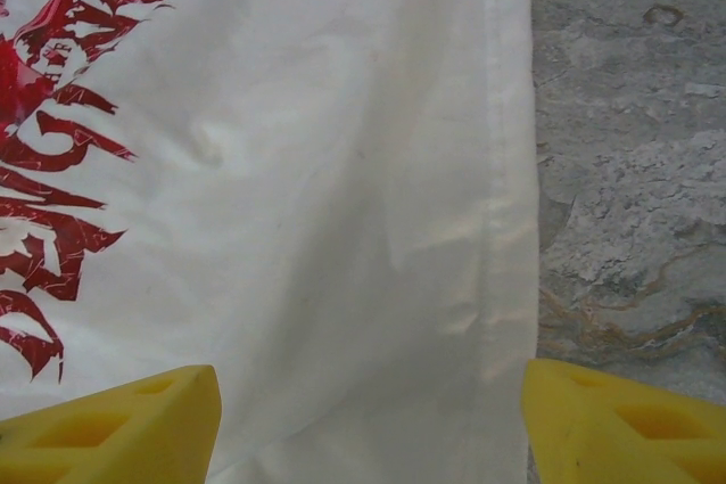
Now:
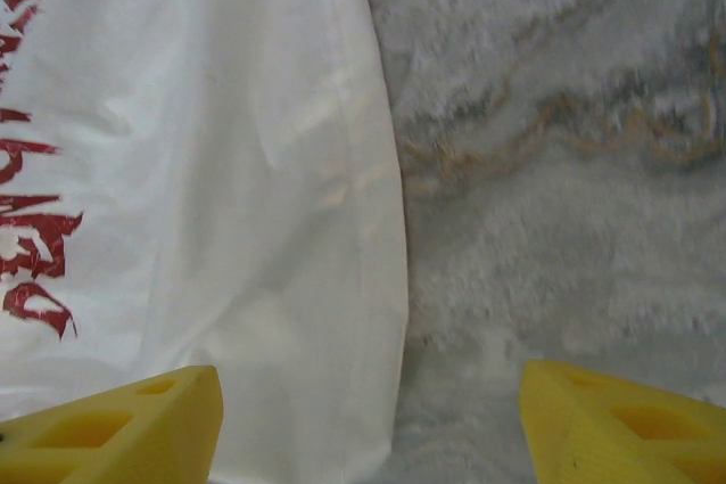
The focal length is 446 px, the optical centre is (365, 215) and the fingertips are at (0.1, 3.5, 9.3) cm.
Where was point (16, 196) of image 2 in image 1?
[57, 190]
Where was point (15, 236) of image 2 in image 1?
[25, 232]
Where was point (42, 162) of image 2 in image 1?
[107, 163]
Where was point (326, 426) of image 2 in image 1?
out of view
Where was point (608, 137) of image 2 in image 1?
out of view
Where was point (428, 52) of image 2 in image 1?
[587, 213]
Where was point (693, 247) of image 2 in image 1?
out of view
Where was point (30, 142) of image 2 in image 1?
[104, 137]
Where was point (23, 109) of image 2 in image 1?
[110, 99]
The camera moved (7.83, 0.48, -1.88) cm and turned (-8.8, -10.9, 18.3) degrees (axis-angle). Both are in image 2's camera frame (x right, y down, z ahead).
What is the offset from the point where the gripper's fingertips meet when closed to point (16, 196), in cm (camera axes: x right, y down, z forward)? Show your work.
In image 1: (57, 190)
Lens distortion: small
Corrected for the turn = (57, 190) rotated by (8.8, 10.9, -18.3) degrees = (163, 204)
Parallax in x = 163 - 16 = 147 px
Pixels from centre = 163 - 365 = -202 px
Depth = (focal length * move right - pixels from centre * move ahead) / parallax = (446 * 7.83 - (-202) * (-1.88)) / 147 = (3492.18 - 379.76) / 147 = 3112.42 / 147 = 21.2 cm
Right of the camera ~ -16.8 cm
Down from the camera ~ -0.9 cm
Offset = (right, down, depth) - fingertips = (-16.8, -0.9, 21.2) - (0.1, 3.5, 9.3) = (-16.9, -4.4, 11.9) cm
Would the fingertips close on that exact spot? no
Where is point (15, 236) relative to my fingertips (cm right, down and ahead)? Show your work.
In image 1: (25, 232)
Lens distortion: small
Corrected for the turn = (25, 232) rotated by (8.8, 10.9, -18.3) degrees = (154, 247)
Parallax in x = 154 - 15 = 139 px
Pixels from centre = 154 - 365 = -211 px
Depth = (focal length * move right - pixels from centre * move ahead) / parallax = (446 * 7.83 - (-211) * (-1.88)) / 139 = (3492.18 - 396.68) / 139 = 3095.5 / 139 = 22.3 cm
Right of the camera ~ -17.8 cm
Down from the camera ~ 1.0 cm
Offset = (right, down, depth) - fingertips = (-17.8, 1.0, 22.3) - (0.1, 3.5, 9.3) = (-17.9, -2.5, 13.0) cm
Would the fingertips close on that exact spot? no
